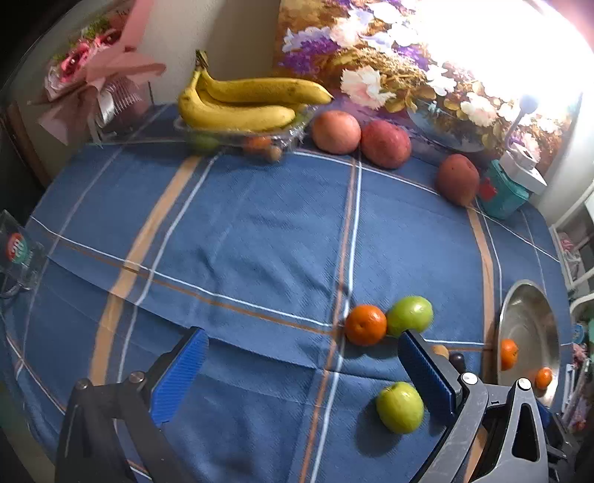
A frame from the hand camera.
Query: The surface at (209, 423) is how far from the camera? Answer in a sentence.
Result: The estimated depth of the surface at (209, 423) from the camera is 14.7 centimetres.
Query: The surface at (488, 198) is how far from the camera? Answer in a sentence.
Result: The estimated depth of the surface at (488, 198) from the camera is 29.4 centimetres.
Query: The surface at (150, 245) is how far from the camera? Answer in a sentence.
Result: The estimated depth of the surface at (150, 245) from the camera is 21.4 centimetres.
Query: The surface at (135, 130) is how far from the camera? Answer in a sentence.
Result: The estimated depth of the surface at (135, 130) from the camera is 32.2 centimetres.
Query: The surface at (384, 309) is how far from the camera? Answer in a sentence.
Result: The estimated depth of the surface at (384, 309) from the camera is 20.9 centimetres.
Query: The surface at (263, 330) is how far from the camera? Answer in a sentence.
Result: The estimated depth of the surface at (263, 330) from the camera is 19.1 centimetres.
